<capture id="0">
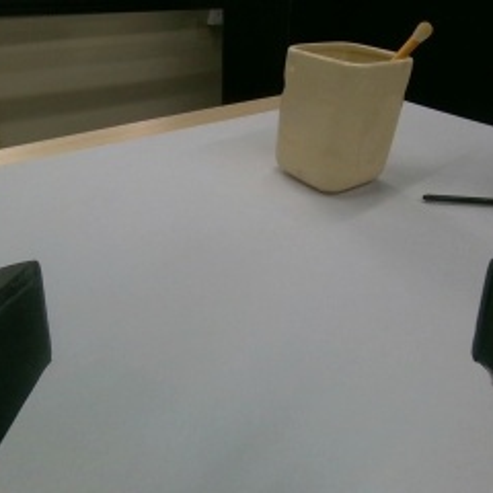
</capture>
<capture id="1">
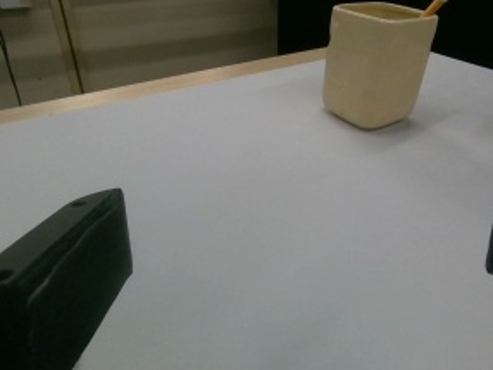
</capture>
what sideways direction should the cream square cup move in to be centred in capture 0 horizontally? Left.
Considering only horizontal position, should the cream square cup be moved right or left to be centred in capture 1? Left.
